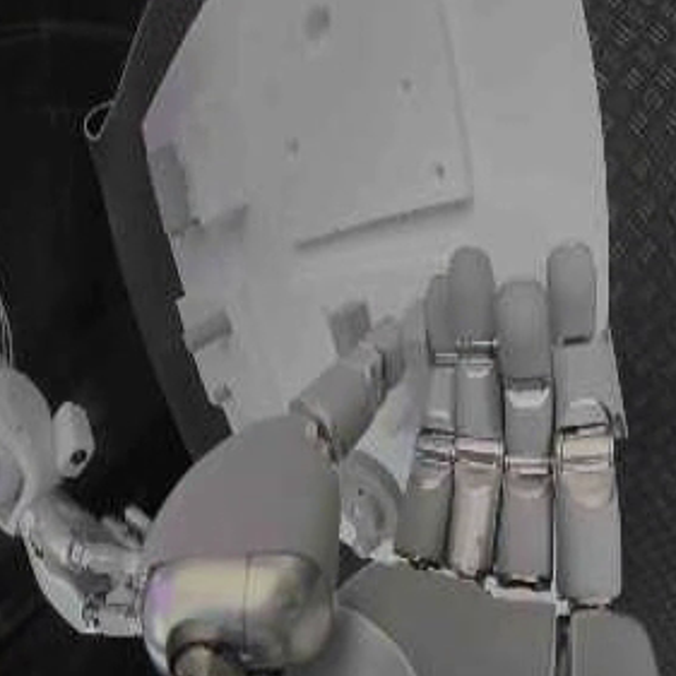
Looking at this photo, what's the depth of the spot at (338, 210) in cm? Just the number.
15.3

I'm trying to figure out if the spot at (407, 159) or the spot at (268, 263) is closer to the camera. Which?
spot at (407, 159)

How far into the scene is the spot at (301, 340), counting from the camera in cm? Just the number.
21.1

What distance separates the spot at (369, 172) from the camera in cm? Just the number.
13.6

